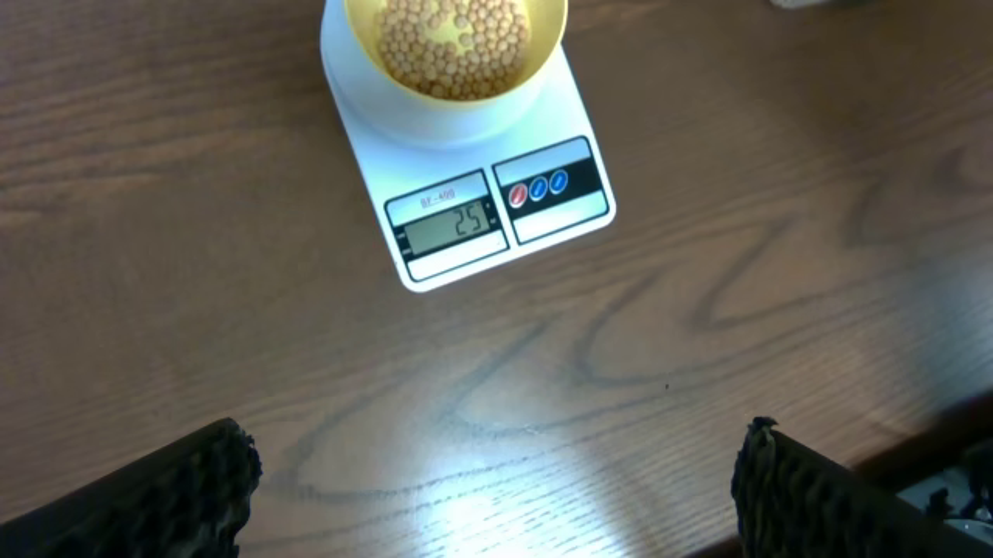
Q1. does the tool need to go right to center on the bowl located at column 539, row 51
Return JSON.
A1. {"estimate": true}

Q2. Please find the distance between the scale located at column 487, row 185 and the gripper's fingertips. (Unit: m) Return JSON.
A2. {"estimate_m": 0.253}

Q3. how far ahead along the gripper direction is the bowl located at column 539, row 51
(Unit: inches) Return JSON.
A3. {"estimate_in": 9.9}

